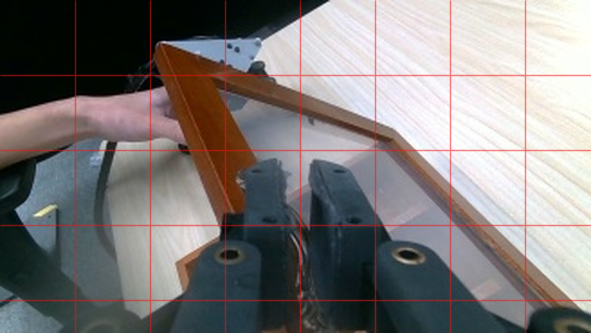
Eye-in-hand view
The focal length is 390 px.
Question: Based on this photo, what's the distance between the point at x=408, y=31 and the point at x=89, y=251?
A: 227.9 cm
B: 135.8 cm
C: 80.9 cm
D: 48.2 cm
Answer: B

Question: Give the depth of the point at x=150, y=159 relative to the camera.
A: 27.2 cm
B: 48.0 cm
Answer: B

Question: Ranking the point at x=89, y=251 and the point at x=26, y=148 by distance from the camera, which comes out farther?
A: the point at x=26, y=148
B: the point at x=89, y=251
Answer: B

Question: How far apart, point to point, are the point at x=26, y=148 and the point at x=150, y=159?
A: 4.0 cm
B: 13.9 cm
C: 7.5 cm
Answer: B

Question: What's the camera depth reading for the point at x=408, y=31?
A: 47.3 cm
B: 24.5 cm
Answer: A

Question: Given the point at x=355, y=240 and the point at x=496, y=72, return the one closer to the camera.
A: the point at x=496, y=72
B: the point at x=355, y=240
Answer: B

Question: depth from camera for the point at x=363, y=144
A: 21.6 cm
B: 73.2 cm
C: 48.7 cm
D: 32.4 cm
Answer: D

